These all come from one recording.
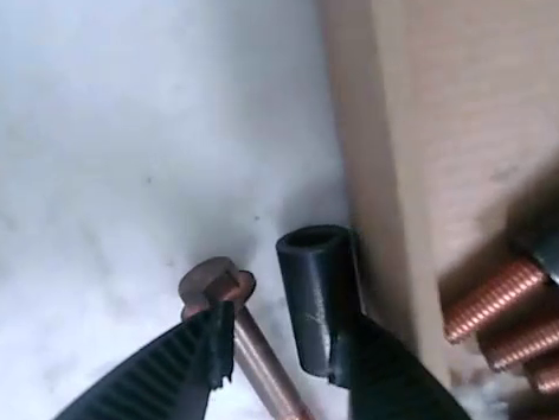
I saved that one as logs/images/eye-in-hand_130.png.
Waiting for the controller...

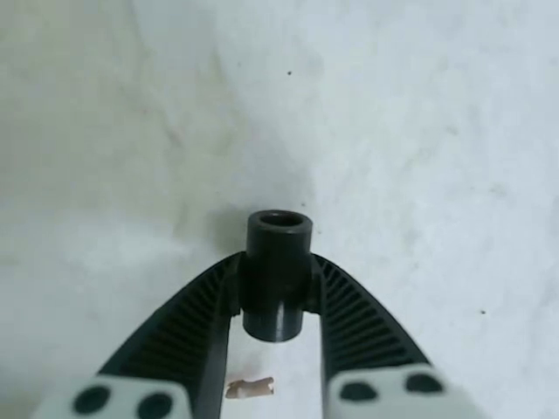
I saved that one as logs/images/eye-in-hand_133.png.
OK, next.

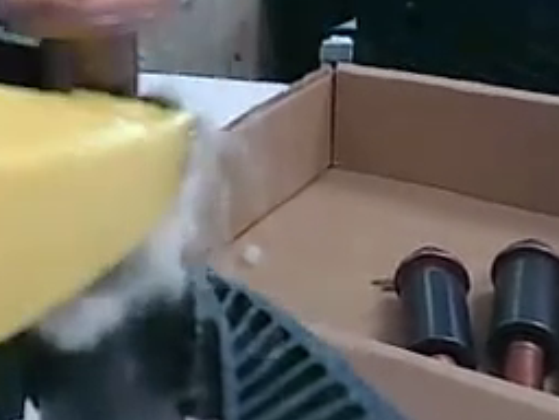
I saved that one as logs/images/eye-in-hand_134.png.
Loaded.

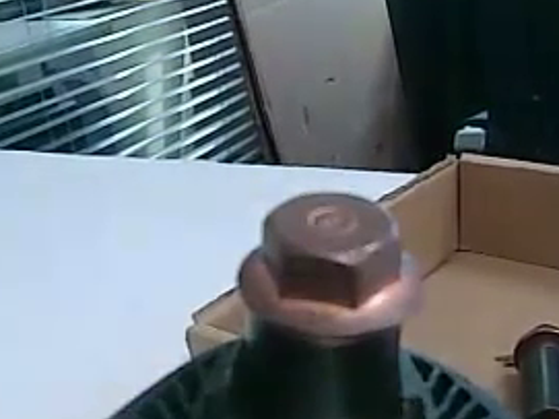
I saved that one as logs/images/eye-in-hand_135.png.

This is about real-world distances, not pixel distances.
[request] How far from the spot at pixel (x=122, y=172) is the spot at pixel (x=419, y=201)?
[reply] 258 millimetres.
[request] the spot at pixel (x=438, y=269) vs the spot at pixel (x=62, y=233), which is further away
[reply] The spot at pixel (x=62, y=233).
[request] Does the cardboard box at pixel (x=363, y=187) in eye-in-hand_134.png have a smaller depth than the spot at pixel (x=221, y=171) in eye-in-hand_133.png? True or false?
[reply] False.
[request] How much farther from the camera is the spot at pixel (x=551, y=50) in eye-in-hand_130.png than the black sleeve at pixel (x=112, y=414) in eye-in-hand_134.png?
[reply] 26 millimetres.
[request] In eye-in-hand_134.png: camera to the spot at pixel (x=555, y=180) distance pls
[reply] 344 millimetres.
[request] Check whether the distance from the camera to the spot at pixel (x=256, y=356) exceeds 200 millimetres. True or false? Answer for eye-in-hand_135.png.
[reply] False.
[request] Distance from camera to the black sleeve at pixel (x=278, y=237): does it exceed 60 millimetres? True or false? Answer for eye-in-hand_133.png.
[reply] True.
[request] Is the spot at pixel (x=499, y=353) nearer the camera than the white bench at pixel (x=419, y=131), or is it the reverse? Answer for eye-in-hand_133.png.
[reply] The white bench at pixel (x=419, y=131).
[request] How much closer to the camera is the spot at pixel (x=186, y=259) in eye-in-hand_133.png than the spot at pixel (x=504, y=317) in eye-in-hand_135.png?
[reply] 209 millimetres.
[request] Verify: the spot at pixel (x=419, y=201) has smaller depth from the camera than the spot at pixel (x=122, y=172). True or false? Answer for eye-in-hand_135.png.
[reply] True.
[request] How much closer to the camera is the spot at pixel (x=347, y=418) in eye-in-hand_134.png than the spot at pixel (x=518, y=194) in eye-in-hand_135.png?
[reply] 256 millimetres.
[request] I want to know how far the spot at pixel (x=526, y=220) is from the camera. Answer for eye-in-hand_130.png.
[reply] 157 millimetres.
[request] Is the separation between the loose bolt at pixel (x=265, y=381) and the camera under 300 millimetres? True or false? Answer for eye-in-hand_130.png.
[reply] True.
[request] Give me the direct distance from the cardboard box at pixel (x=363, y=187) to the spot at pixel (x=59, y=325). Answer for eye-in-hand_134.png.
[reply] 278 millimetres.
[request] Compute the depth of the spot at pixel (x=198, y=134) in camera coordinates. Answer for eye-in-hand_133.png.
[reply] 119 millimetres.
